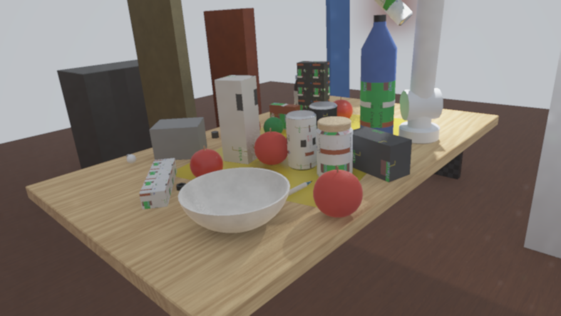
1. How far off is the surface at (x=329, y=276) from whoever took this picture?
189.7 centimetres
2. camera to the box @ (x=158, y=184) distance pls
75.9 centimetres
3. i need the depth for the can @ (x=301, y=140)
84.5 centimetres
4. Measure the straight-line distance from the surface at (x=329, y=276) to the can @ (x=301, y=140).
123.1 centimetres
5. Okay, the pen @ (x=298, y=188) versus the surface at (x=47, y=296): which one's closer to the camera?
The pen @ (x=298, y=188)
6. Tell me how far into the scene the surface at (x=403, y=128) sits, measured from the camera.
100.9 centimetres
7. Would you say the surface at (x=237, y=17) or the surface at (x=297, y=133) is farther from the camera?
The surface at (x=237, y=17)
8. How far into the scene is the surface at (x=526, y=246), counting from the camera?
201.8 centimetres
